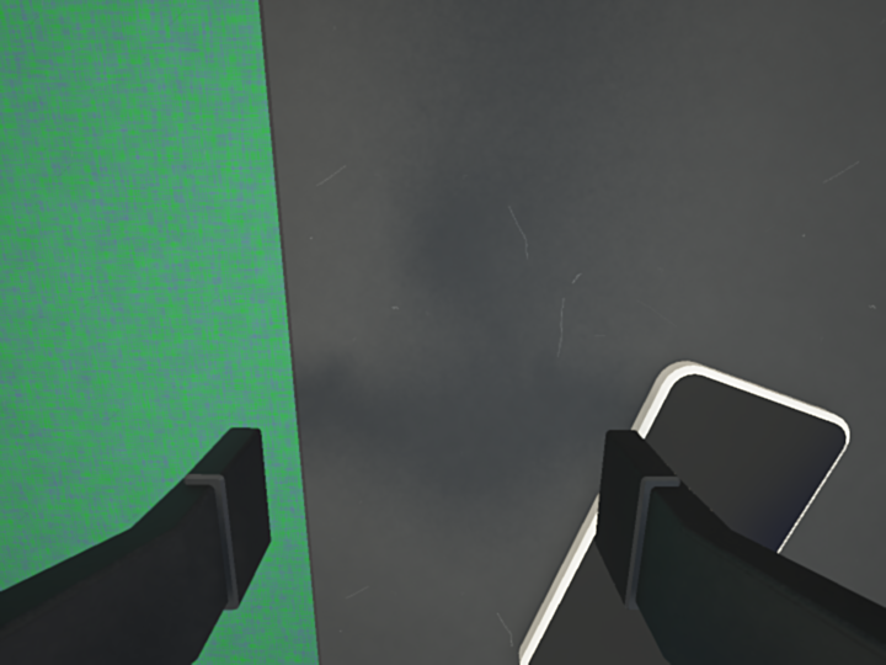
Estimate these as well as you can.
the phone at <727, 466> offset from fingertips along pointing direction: 6.3 cm
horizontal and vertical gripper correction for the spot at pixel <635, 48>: right: 6.0 cm; up: 10.0 cm
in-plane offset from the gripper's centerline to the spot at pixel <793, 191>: right: 11.3 cm; up: 5.9 cm
